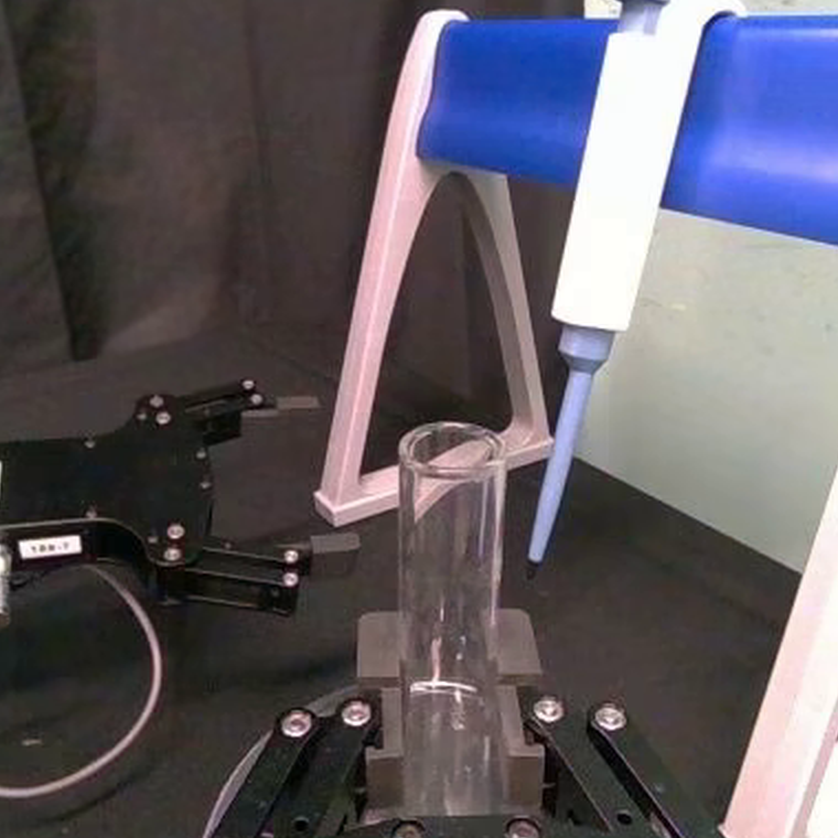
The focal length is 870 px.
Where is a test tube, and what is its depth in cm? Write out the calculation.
Position in the image: (446, 523)
Opposite edges: (400, 618), (495, 618)
Size in pixels = 495 - 400 = 95 px
Real size ~ 1.5 cm
Distance from the camera = focal length * real size / size in pixels = 870 * 1.5 / 95 = 13.7 cm
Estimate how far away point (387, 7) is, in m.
0.757
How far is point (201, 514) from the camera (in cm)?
31.9
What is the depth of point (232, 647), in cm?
40.4
